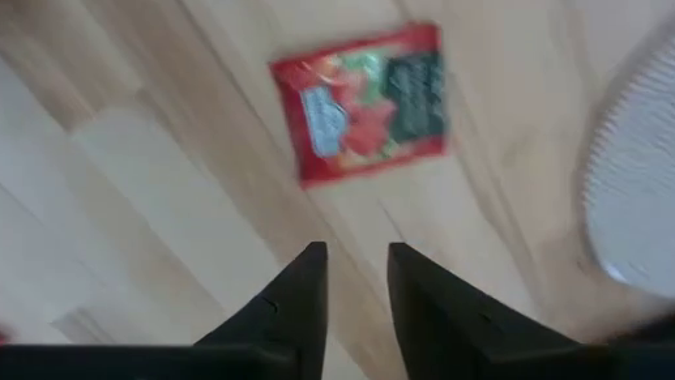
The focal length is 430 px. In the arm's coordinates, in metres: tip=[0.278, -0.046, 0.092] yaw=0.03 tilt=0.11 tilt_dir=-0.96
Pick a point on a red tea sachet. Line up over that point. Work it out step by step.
Red tea sachet: pixel (361, 89)
Going straight down, the gripper lands at: (327, 128)
Offset right in the picture ≈ 0.016 m
Offset up in the picture ≈ 0.019 m
Picture right, in the arm's axes = (cos(yaw), sin(yaw)) = (cos(0.03), sin(0.03)) = (1.000, 0.030)
Picture up, in the arm's axes = (-sin(yaw), cos(yaw)) = (-0.030, 1.000)
Move = offset right * picture right + offset up * picture up = 0.016 * (1.000, 0.030) + 0.019 * (-0.030, 1.000) = (0.015, 0.019) m
New position = tip + move = (0.278, -0.046) + (0.015, 0.019) = (0.293, -0.027) m
Length of the move = sqrt(0.015^2 + 0.019^2) = 0.024 m
Lined up before the move (within 0.02 m)? 0.024 >= 0.02, so no
